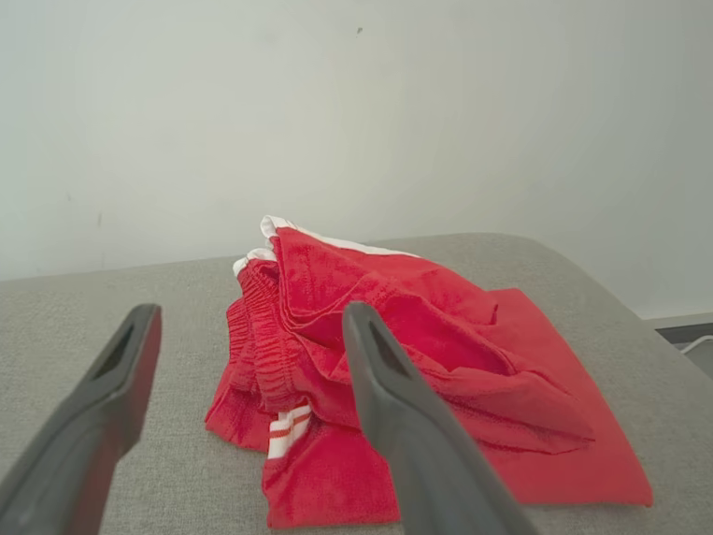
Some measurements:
Checking: how far is pixel (221, 317) from my camera right now? Roughly is fine. Don't use digits. thirty-six centimetres
Checking: how far is pixel (189, 284) from my camera right now? Roughly is fine. Don't use digits. forty-one centimetres
Checking: how far is pixel (233, 11) from my camera right now? Roughly is fine. Don't use digits. fifty centimetres
Checking: how far is pixel (338, 533) from my camera right now? Roughly is fine. Don't use digits. twenty-two centimetres
Checking: how far is pixel (165, 469) from my camera right now? Roughly is fine. Don't use digits. twenty-four centimetres
Checking: how far is pixel (433, 508) from my camera right now? Roughly is fine. Don't use digits. seven centimetres
Depth estimate for pixel (463, 282), please. Roughly is fine. Don't use digits. thirty-two centimetres
Taking depth into account, what's the distance between pixel (463, 282) and pixel (165, 469)? Roughly is fine. Don't use digits. twenty-two centimetres
